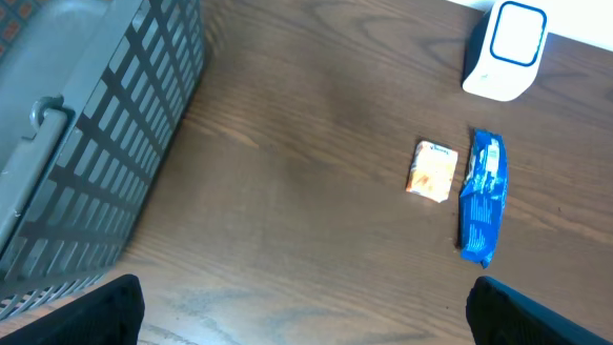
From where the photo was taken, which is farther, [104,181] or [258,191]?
[258,191]

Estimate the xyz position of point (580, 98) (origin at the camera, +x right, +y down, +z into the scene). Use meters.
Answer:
(0.455, -0.123, 0.566)

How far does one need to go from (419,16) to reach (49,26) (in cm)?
56.4

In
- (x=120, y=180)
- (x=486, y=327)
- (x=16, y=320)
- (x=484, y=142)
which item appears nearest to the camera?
(x=486, y=327)

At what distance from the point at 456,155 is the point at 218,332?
0.39m

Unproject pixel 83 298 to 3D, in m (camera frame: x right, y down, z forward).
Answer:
(-0.051, 0.029, 0.077)

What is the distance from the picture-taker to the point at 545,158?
0.53 meters

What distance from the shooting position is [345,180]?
481mm

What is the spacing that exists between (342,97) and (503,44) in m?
0.24

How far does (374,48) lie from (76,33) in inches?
17.41

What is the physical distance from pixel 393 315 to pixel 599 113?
482 mm

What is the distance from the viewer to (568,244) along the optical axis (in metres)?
0.49

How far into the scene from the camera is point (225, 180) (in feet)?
1.51

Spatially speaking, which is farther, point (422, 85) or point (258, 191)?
point (422, 85)

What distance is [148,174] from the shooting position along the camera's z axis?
1.280 feet

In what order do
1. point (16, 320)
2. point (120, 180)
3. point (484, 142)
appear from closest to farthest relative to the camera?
point (120, 180) → point (16, 320) → point (484, 142)

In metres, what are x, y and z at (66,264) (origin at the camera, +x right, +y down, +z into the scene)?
(-0.190, 0.073, 0.266)

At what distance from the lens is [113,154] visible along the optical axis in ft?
0.91

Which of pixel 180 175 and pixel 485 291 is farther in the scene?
pixel 180 175

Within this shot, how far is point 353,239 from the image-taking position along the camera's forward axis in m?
0.46

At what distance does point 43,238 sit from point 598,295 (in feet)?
2.14

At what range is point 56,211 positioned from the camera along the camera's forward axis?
0.22 m

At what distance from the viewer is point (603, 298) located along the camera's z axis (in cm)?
47.9
